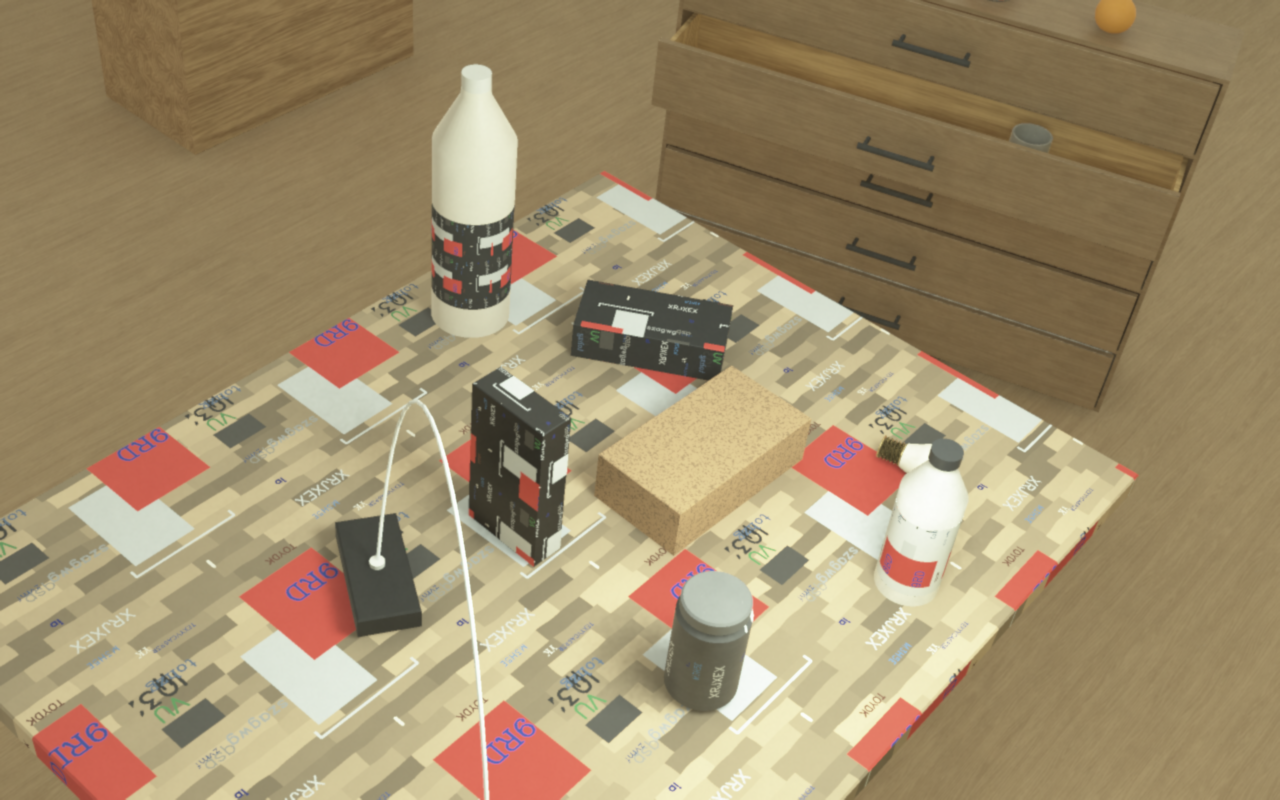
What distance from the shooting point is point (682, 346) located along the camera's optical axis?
1694 millimetres

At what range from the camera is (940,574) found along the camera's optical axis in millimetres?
1487

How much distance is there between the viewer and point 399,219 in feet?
10.063

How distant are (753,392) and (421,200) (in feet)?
5.400

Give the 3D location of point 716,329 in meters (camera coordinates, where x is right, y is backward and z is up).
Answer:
(0.084, -1.714, 0.078)

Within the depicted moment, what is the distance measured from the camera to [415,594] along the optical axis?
1.426 m

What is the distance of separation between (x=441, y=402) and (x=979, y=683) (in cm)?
108.5

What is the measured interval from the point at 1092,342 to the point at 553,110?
4.292ft

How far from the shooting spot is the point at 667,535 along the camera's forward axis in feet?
4.968

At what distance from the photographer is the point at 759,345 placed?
1.774 meters

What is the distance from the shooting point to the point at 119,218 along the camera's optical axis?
2.986m

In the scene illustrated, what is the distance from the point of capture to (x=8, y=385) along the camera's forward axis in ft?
8.601

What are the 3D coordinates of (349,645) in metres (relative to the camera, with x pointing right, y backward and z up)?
(-0.262, -1.407, -0.222)

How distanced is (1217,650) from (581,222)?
49.73 inches

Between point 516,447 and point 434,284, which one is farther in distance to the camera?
point 434,284

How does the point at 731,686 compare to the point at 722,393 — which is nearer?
the point at 731,686

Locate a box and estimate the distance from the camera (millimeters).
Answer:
(651, 330), 1703 millimeters

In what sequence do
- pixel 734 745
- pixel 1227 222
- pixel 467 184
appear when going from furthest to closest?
pixel 1227 222 > pixel 467 184 > pixel 734 745
